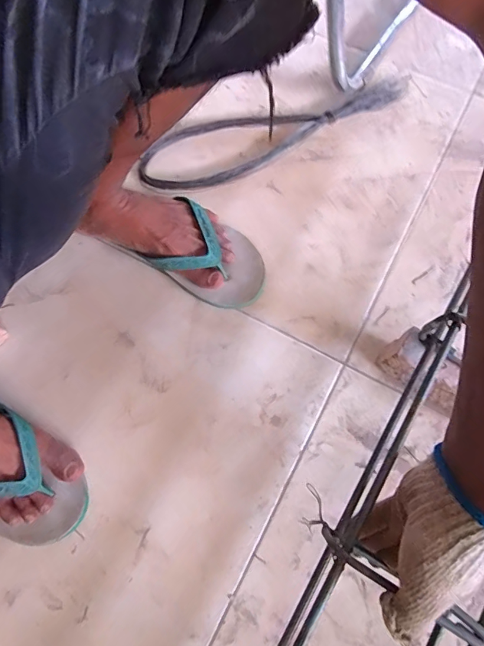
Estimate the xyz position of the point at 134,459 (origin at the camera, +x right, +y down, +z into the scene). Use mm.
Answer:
(-132, 167, 499)

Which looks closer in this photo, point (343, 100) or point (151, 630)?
point (151, 630)

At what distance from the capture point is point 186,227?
53.9 cm

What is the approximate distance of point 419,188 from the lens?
1.971 ft

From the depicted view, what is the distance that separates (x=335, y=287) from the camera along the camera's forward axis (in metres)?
0.566

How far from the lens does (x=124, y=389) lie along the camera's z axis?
52.6 centimetres

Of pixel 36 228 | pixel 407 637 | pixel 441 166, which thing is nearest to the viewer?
pixel 407 637

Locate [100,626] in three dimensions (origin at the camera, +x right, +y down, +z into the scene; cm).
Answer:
(-15.3, 32.8, 43.8)

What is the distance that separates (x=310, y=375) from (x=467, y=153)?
426 millimetres

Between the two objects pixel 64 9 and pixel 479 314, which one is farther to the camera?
pixel 479 314

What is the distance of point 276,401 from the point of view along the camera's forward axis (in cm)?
51.3

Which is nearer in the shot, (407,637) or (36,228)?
(407,637)

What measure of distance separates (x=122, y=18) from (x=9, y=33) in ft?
0.227

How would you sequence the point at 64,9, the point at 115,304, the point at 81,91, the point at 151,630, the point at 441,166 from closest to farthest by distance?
the point at 64,9 < the point at 81,91 < the point at 151,630 < the point at 115,304 < the point at 441,166

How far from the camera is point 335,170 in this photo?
0.610 meters

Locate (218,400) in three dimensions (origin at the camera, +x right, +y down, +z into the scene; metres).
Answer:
(-0.030, 0.098, 0.514)

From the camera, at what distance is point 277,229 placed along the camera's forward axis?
595 millimetres

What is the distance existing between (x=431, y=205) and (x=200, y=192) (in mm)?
340

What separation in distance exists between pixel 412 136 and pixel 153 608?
0.725 metres

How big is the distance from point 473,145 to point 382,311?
315mm

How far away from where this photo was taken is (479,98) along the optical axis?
2.130 feet

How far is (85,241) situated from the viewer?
568 mm
